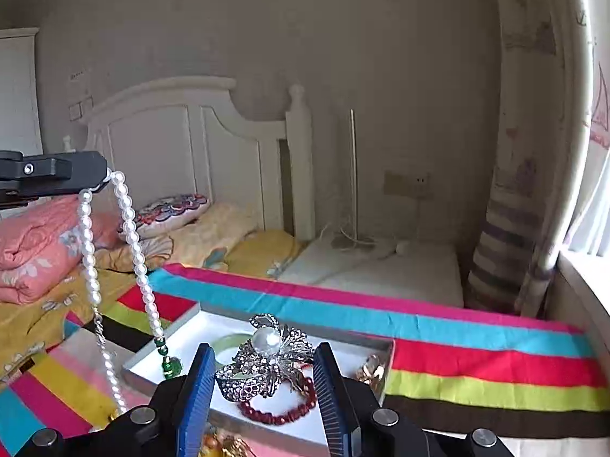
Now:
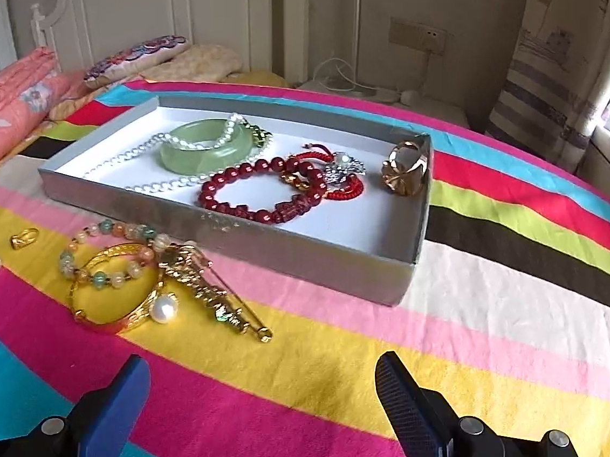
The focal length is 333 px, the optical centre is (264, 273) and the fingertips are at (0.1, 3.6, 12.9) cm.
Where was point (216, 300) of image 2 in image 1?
out of view
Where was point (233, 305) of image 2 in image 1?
out of view
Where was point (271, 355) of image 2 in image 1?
out of view
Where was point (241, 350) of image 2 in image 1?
out of view
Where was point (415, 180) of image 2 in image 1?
[376, 383]
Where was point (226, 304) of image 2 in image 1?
out of view
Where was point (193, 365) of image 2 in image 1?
out of view
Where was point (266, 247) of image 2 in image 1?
[282, 440]
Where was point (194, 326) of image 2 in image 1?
out of view
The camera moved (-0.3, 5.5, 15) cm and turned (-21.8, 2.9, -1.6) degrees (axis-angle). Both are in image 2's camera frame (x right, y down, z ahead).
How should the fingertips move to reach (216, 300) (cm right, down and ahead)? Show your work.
Match in image 1: out of view, so can't triangulate
Depth ≈ 16.1 cm
Right of the camera = (x − centre x) × depth ÷ focal length = (216 − 264) × 16.1 ÷ 333 = -2.3 cm
Down from the camera = (y − centre y) × depth ÷ focal length = (300 − 273) × 16.1 ÷ 333 = 1.3 cm
From the fingertips = (right, down, depth) − fingertips = (-2.3, 1.3, 16.1) − (0.1, 3.6, 12.9) = (-2.4, -2.3, 3.2) cm
Between the fingers? no
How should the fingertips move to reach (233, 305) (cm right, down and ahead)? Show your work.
Match in image 1: out of view, so can't triangulate
Depth ≈ 16.7 cm
Right of the camera = (x − centre x) × depth ÷ focal length = (233 − 264) × 16.7 ÷ 333 = -1.6 cm
Down from the camera = (y − centre y) × depth ÷ focal length = (305 − 273) × 16.7 ÷ 333 = 1.6 cm
From the fingertips = (right, down, depth) − fingertips = (-1.6, 1.6, 16.7) − (0.1, 3.6, 12.9) = (-1.7, -2.0, 3.8) cm
Between the fingers? no
